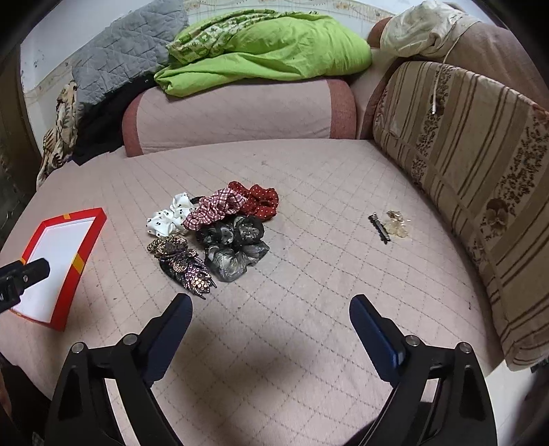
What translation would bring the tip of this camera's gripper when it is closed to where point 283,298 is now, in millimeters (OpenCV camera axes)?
(15, 40, 120)

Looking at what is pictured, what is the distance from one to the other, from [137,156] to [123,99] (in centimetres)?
25.7

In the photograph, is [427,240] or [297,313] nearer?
[297,313]

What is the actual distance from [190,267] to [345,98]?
657mm

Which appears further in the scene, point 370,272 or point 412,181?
point 412,181

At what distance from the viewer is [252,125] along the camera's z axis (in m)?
0.566

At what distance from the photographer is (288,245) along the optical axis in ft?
1.007

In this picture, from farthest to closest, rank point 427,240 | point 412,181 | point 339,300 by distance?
1. point 412,181
2. point 427,240
3. point 339,300

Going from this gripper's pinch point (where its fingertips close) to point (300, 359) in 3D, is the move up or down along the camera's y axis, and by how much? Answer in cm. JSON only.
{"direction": "down", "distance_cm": 9.6}

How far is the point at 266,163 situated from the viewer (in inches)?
18.33

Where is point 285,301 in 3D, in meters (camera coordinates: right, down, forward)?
(0.018, 0.079, 0.246)

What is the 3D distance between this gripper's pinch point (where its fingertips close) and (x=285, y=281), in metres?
0.139

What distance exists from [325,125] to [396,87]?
0.877 ft

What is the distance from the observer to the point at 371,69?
0.479m

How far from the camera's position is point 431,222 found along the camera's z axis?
332mm

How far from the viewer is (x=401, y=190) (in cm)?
40.5

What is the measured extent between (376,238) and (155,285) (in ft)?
1.121

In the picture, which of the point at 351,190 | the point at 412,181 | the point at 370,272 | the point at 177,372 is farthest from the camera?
the point at 412,181

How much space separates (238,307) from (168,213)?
19.0 centimetres

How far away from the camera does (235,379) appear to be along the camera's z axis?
0.183 meters

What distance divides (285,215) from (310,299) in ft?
0.502

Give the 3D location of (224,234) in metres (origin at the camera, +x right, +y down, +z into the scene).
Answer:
(-0.060, -0.003, 0.265)

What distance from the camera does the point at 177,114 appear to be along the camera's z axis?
0.520 m

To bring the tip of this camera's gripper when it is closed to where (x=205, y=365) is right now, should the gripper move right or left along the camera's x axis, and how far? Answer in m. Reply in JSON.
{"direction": "left", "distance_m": 0.073}

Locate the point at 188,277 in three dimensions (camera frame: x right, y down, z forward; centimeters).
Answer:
(-10.2, 5.1, 24.2)

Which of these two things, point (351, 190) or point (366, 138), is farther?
point (366, 138)

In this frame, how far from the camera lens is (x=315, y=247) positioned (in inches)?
11.91
